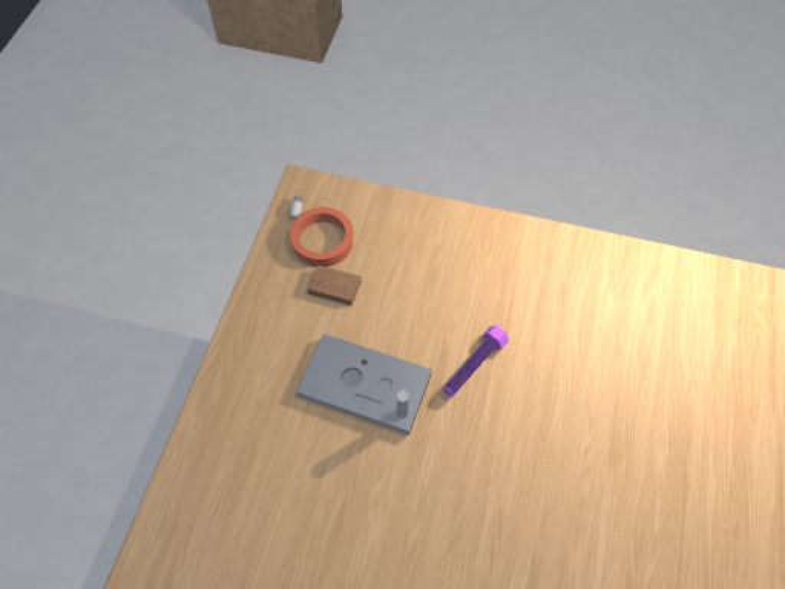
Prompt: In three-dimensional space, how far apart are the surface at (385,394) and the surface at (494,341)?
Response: 17.8 cm

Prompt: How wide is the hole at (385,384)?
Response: 2.0 cm

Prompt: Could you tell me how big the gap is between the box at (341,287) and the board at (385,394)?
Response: 6.4 cm

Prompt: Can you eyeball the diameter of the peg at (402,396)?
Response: 1.6 cm

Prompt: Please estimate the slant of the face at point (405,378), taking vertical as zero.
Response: 90°

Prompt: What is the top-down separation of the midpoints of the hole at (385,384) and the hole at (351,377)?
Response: 5.0 cm

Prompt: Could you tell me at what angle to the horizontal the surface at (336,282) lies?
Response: 0°

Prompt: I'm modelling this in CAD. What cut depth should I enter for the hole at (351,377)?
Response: 0.9 cm

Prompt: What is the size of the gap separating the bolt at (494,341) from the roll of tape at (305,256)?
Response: 25.2 cm

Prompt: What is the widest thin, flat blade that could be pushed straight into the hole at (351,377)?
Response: 3.1 cm

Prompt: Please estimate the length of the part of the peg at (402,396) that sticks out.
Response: 6.3 cm

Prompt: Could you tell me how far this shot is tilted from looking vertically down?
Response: 30°

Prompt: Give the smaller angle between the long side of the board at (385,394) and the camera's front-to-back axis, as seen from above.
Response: 70°

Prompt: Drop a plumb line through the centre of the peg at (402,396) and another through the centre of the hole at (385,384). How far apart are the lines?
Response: 4.9 cm

